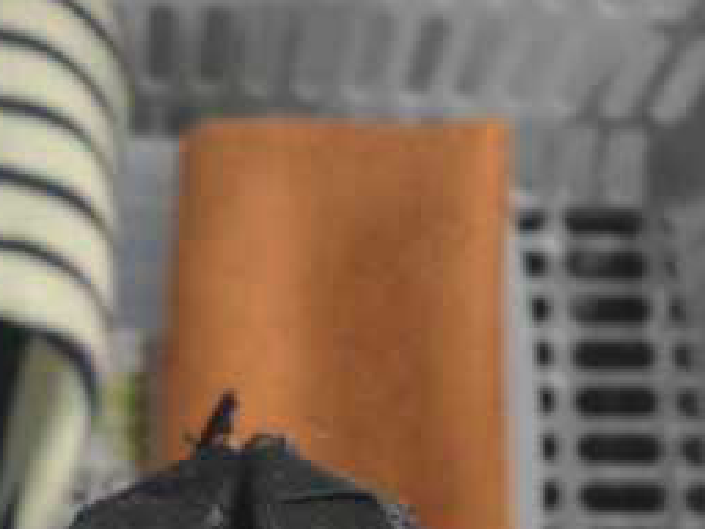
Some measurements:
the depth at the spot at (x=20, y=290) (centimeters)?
35.3

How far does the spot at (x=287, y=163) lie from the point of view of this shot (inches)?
16.1

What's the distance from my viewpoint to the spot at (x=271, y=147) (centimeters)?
41.0

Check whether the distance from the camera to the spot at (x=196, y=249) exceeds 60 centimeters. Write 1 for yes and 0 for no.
0

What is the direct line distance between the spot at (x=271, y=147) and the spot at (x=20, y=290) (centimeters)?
8.1

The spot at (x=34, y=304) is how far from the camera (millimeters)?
354

